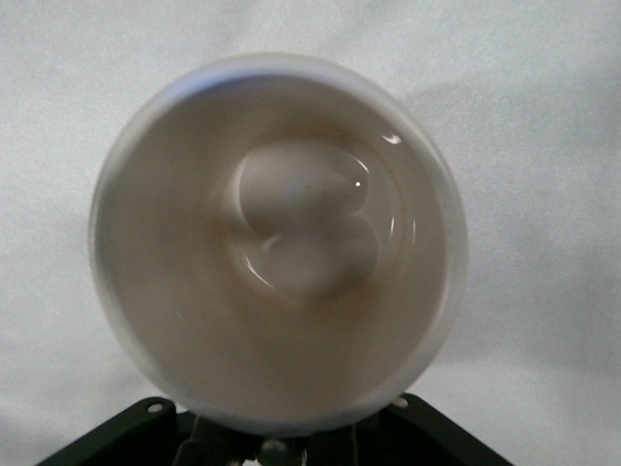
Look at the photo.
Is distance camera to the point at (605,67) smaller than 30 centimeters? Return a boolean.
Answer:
true
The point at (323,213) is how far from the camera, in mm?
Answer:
Estimated at 165 millimeters.
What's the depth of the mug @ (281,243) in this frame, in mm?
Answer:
The depth is 168 millimeters.
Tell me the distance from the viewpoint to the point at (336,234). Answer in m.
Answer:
Estimated at 0.166 meters.
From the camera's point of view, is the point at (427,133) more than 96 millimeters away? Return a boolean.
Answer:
true
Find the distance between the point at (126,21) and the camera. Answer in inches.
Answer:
Looks like 7.1 inches.
